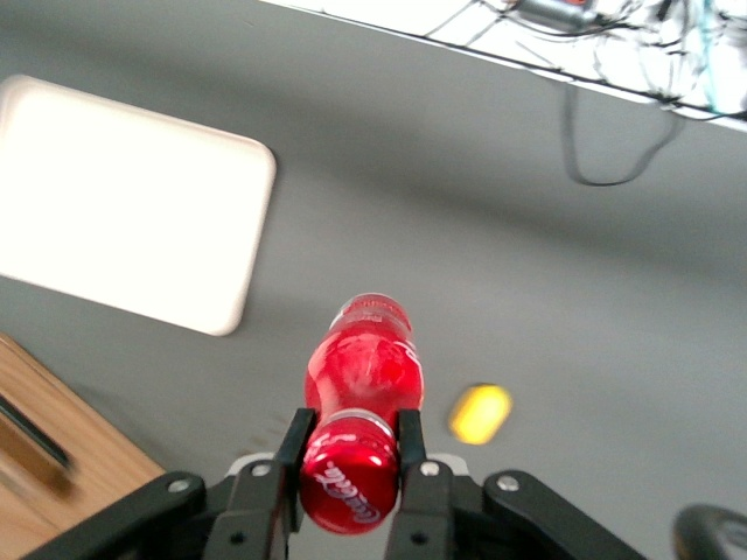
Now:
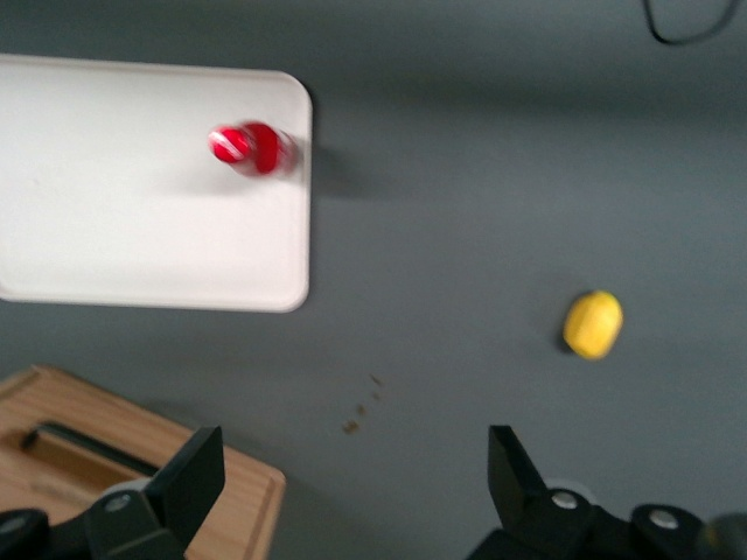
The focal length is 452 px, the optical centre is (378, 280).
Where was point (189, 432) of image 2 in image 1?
[104, 423]
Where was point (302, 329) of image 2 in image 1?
[226, 356]
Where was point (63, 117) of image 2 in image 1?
[80, 138]
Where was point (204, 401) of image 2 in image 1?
[127, 399]
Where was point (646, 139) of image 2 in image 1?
[556, 259]
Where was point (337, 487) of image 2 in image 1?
hidden
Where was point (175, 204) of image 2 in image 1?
[147, 226]
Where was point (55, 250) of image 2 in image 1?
[42, 240]
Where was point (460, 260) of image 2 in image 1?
hidden
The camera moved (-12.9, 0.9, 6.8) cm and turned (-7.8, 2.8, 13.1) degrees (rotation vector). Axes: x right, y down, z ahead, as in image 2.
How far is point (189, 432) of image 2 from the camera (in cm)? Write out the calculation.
Same point in image 1: (104, 423)
Lens distortion: small
Without the rotation = (104, 423) rotated by (7.8, -2.8, -13.1) degrees = (118, 421)
Shift in x = 118 - 189 = -71 px
Pixels from centre = 118 - 378 = -260 px
Depth = (focal length * move right - pixels from centre * move ahead) / shift = (452 * (-12.9) - (-260) * 6.8) / (-71) = (-5830.8 - (-1768)) / (-71) = -4062.8 / (-71) = 57.2 cm
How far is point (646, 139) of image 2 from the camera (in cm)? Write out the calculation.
Same point in image 1: (556, 259)
Lens distortion: small
Without the rotation = (556, 259) rotated by (7.8, -2.8, -13.1) degrees = (518, 160)
Shift in x = 518 - 646 = -128 px
Pixels from centre = 518 - 378 = 140 px
Depth = (focal length * move right - pixels from centre * move ahead) / shift = (452 * (-12.9) - 140 * 6.8) / (-128) = (-5830.8 - 952) / (-128) = -6782.8 / (-128) = 53.0 cm
